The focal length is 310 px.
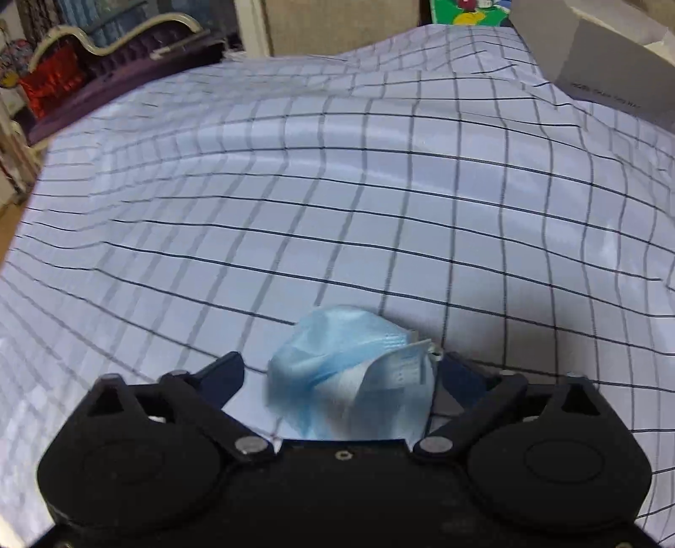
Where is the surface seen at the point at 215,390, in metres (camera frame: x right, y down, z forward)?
(-0.046, 0.039, 0.099)

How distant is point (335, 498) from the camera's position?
4.3cm

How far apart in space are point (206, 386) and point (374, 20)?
0.68 m

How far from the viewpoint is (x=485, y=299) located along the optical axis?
0.19m

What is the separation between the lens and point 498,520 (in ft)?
0.11

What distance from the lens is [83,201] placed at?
1.295ft

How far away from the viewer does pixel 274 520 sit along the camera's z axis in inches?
1.46

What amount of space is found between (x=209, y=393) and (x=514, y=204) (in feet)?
0.82

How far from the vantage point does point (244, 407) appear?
0.557 feet

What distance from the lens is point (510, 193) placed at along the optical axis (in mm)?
227

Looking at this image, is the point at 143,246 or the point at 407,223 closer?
the point at 407,223

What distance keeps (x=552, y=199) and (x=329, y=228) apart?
0.19m

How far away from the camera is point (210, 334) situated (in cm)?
20.0

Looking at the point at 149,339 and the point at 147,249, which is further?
the point at 147,249

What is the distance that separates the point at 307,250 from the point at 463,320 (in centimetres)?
11.9

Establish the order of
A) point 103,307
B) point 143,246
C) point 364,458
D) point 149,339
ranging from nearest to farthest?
point 364,458 < point 149,339 < point 103,307 < point 143,246

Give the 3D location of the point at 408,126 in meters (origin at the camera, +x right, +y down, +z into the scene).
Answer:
(0.051, -0.127, 0.238)
